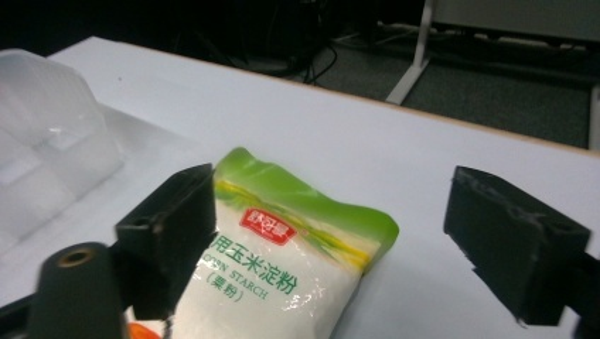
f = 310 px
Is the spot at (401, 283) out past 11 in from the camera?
No.
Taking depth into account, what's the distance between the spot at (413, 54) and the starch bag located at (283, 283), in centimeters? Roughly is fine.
Approx. 181 cm.
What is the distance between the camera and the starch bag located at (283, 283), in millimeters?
Approx. 184 mm.
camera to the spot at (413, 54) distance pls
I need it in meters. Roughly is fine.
Approx. 1.71 m.
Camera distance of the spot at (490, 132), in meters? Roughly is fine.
Approx. 0.30 m.
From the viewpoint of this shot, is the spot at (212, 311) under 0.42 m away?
Yes.
